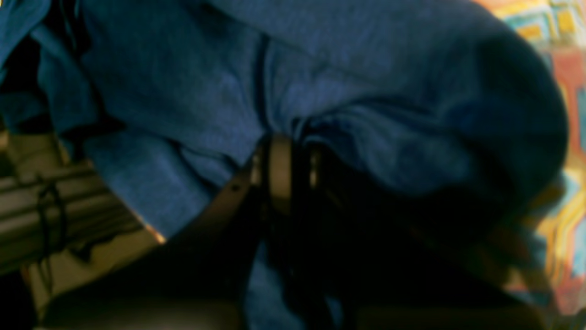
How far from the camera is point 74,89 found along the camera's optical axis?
5.65 inches

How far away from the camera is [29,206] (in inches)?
8.30

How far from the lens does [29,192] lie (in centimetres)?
21.3

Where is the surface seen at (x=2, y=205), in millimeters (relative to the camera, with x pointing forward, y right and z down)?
(201, -239, 33)

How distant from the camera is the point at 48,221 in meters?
0.22

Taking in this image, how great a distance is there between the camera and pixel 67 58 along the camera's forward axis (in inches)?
5.60

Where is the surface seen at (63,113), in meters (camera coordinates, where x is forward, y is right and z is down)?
(0.145, -0.134, -0.030)

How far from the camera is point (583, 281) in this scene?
7.4cm

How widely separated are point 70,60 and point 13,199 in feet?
0.50

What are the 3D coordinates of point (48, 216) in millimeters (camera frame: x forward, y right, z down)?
(216, -214, 44)

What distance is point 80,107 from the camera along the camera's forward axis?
14.4 cm

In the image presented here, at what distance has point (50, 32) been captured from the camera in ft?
0.47

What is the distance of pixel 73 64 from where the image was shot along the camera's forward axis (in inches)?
5.60
